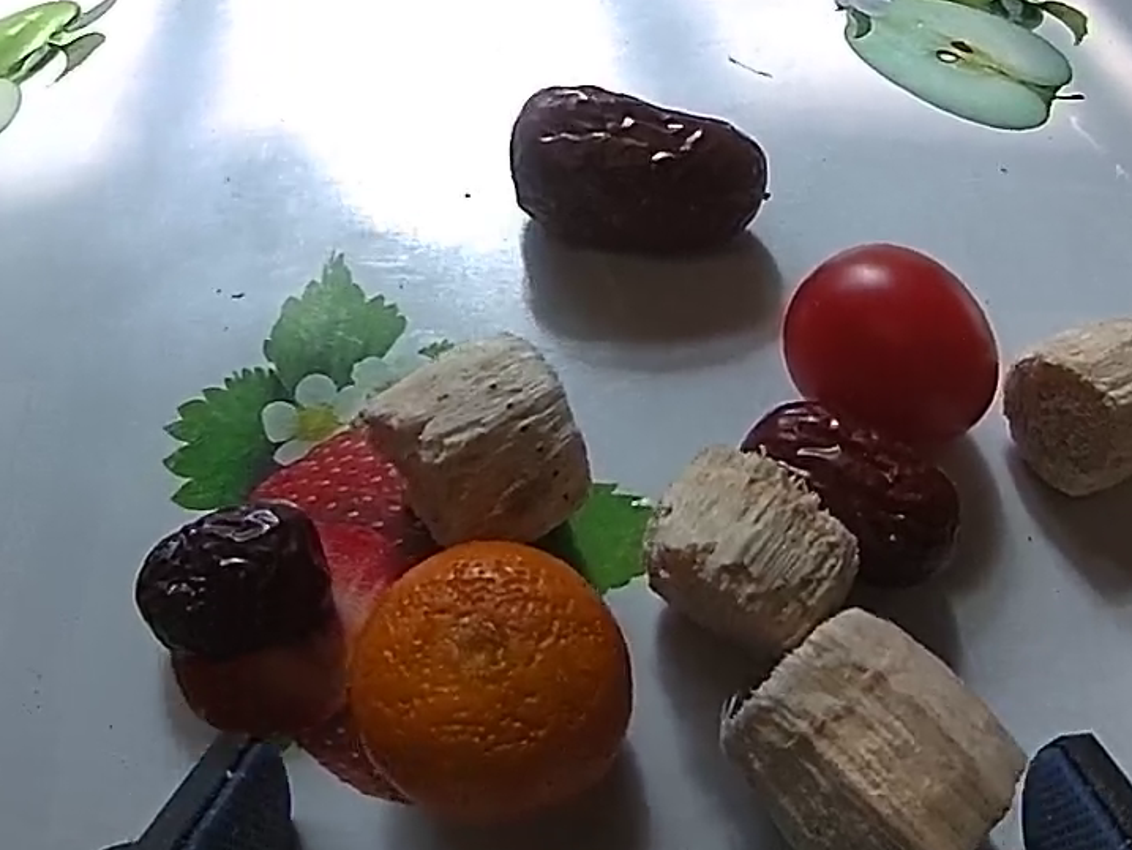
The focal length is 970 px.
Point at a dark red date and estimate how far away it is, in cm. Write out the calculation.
Location: (862, 484)
Edges: (791, 401), (938, 566)
Span in pixels = sqrt((938 - 791)**2 + (566 - 401)**2) = 221 px
Physical span ~ 3.0 cm
Depth = focal length * physical span / span in pixels = 970 * 3.0 / 221 = 13.2 cm
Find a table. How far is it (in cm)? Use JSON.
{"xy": [379, 35], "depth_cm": 20.5}
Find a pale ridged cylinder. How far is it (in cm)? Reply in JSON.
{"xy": [870, 784], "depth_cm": 9.7}
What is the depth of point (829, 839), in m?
0.100
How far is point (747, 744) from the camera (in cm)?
10.5
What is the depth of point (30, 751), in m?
0.114
